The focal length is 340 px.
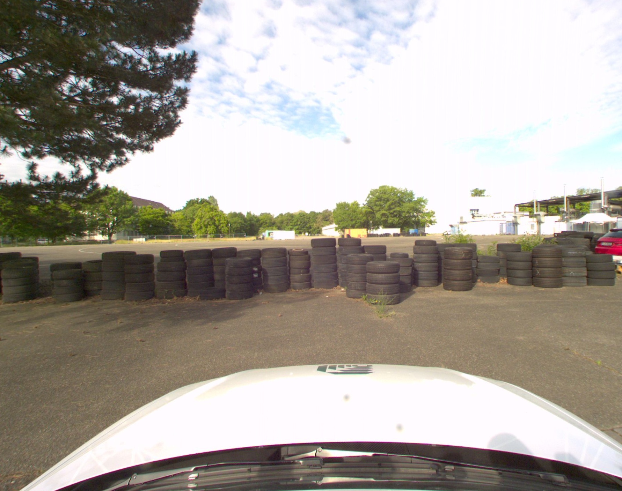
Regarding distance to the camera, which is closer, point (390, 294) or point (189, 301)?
point (390, 294)

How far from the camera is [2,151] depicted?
5864 mm

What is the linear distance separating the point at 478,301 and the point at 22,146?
335 inches

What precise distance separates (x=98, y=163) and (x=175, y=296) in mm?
5056

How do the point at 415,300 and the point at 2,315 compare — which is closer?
the point at 415,300

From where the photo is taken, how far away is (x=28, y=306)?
8344 mm

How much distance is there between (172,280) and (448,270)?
6780mm

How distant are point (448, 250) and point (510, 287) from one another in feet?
6.49

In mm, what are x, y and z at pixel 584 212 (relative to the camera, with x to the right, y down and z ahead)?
(52368, -6218, 60066)

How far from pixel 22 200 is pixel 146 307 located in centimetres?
737

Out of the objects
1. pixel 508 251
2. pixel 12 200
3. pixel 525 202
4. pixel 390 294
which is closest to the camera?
pixel 390 294

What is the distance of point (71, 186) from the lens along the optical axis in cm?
1233

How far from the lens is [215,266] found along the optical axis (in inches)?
350

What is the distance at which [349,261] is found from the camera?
7.47 m

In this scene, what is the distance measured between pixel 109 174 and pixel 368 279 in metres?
9.01

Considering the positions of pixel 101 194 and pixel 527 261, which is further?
pixel 101 194

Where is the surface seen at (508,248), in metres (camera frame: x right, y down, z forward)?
(5.66, 0.09, 9.20)

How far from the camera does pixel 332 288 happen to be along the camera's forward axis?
29.0 feet

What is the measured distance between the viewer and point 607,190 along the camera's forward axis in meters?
49.6

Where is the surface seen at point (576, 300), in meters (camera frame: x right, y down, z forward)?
(5.49, 1.12, 6.55)

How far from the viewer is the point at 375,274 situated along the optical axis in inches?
262

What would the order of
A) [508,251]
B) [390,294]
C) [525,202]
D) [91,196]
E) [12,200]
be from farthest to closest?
[525,202], [91,196], [12,200], [508,251], [390,294]

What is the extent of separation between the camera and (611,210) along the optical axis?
166 ft
